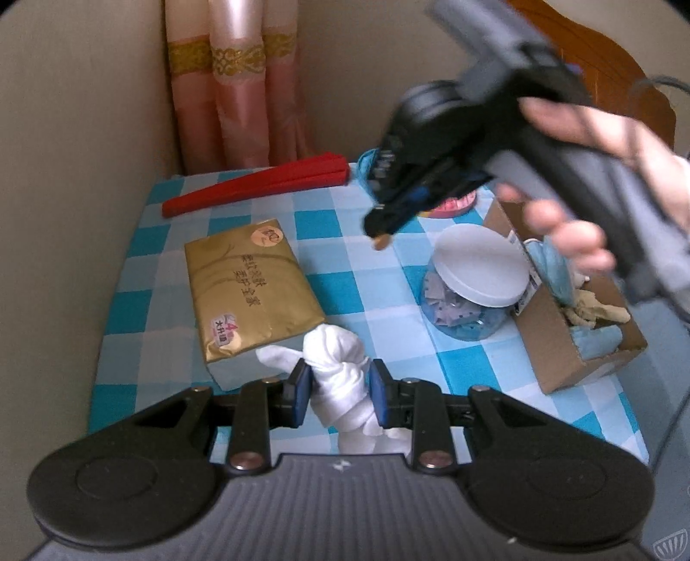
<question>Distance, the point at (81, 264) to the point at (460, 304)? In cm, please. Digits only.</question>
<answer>35.3</answer>
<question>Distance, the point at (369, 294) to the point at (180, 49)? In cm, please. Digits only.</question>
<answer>51.0</answer>
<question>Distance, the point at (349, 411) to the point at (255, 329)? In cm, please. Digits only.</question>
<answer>11.0</answer>
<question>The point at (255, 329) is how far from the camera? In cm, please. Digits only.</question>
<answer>21.7</answer>
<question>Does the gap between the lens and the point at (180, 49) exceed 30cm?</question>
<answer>Yes</answer>
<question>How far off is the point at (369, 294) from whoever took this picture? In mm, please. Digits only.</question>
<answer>323</answer>
